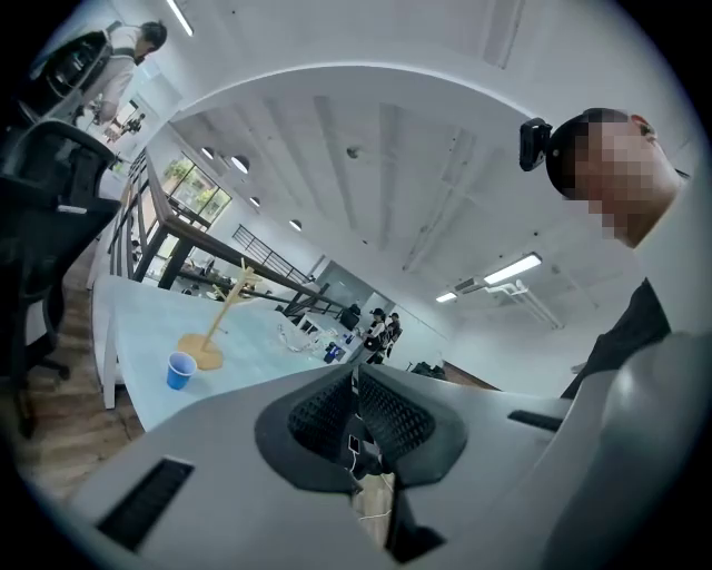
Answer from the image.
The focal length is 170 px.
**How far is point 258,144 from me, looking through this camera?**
3677 mm

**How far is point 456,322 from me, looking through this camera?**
5459 mm

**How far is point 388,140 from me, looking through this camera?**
2325 mm

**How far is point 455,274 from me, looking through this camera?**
4452 mm

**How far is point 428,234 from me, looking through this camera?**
3632 mm

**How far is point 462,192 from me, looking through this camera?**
2245 mm

